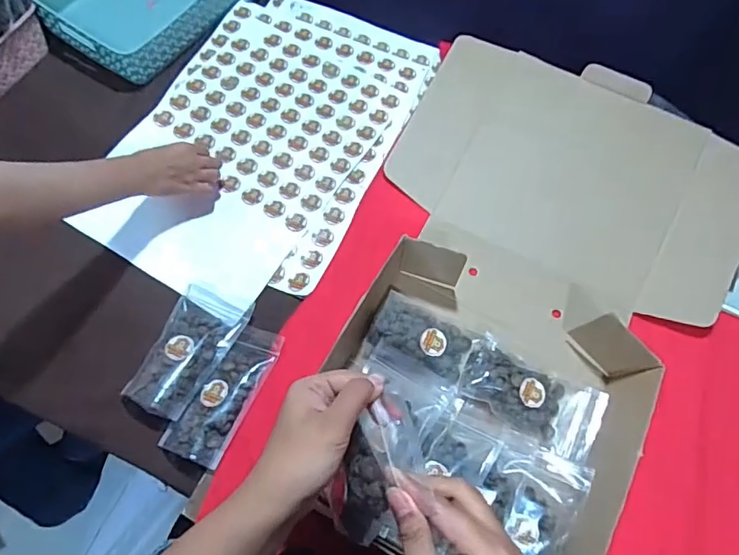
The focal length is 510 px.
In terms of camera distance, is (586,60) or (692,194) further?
(586,60)

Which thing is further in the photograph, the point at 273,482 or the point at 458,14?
the point at 458,14

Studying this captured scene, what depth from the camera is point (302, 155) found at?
31.31 inches

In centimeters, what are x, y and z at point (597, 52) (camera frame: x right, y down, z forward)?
(33.5, -32.9, 75.5)

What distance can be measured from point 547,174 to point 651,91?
19.0cm

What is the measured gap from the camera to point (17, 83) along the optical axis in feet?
2.641

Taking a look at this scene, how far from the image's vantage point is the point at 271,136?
0.806 meters

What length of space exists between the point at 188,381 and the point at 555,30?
708 millimetres

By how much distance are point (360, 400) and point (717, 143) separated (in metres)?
0.624

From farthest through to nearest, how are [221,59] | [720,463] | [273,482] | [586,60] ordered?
[221,59] → [586,60] → [720,463] → [273,482]

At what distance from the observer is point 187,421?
1.967 feet

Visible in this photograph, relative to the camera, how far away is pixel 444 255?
0.612 metres

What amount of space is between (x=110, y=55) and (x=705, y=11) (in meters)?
0.851

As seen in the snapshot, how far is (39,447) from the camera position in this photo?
1097 millimetres

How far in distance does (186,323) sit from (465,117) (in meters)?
0.508

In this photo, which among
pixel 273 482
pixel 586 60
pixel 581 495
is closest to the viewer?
pixel 273 482

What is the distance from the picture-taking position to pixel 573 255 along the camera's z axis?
0.730 metres

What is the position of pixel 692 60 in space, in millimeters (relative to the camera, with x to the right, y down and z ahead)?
(447, -301, 714)

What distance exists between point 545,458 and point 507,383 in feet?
0.317

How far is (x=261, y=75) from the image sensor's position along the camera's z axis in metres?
0.851

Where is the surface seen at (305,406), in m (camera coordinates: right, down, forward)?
(-0.045, 0.091, 0.361)

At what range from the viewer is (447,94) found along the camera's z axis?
31.62 inches

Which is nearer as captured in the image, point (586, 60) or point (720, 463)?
point (720, 463)
